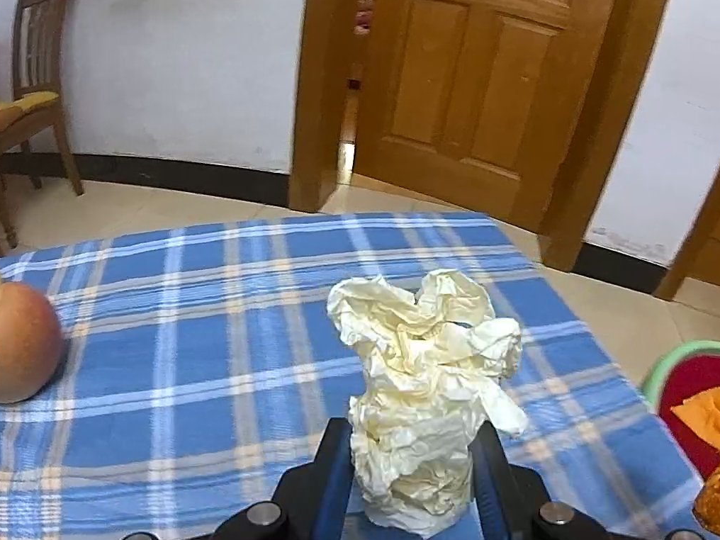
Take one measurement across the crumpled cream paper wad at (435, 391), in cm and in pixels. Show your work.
Physical size ≈ 6.7 cm
Opposite edges: (419, 287), (456, 522)
Apparent size = √((456 − 419)² + (522 − 287)²) = 238 px
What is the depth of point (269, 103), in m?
1.195
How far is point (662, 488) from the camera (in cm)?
22.1
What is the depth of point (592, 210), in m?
1.268
